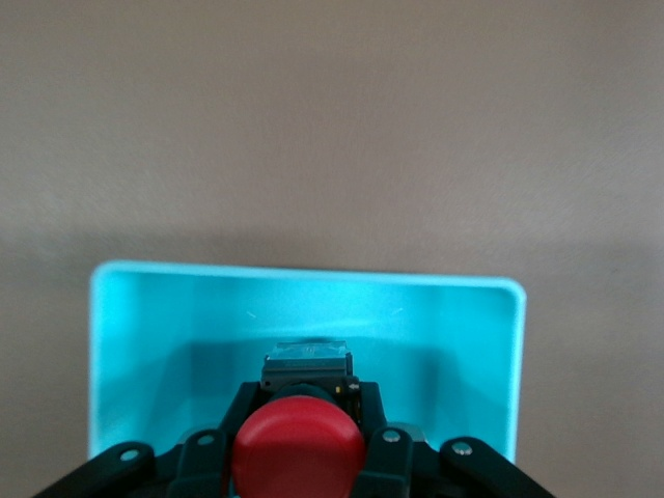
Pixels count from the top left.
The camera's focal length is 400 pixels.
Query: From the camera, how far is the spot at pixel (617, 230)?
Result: 20.3 centimeters
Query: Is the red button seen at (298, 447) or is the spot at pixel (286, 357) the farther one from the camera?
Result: The spot at pixel (286, 357)
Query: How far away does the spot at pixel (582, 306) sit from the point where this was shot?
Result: 20.4 centimeters
